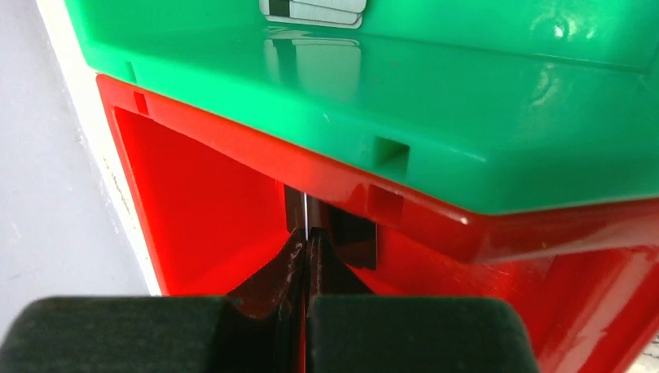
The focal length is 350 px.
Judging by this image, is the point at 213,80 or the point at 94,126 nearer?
the point at 213,80

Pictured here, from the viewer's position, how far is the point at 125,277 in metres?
0.53

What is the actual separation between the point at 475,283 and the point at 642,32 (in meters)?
0.10

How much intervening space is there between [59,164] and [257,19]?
1.289ft

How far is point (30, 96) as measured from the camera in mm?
377

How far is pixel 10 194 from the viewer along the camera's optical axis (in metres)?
0.39

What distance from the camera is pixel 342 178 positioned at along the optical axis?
67 millimetres

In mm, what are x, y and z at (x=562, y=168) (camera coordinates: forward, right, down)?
(48, 32, -3)

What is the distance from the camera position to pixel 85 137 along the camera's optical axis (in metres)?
0.43

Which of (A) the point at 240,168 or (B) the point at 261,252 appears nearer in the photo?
(A) the point at 240,168

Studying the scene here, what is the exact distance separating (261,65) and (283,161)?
0.087 ft

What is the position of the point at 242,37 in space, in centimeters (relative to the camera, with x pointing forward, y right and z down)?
(12.5, -3.1, -5.3)

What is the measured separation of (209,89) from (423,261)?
12.3cm

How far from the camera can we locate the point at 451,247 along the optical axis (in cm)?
5.8

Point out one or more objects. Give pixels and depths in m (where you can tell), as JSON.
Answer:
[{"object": "black credit card", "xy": [344, 237], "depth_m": 0.180}, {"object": "silver-grey card", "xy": [315, 5]}]

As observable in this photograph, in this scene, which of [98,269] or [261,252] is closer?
[261,252]

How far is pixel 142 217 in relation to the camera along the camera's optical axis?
15.5cm

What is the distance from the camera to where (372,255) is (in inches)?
7.12
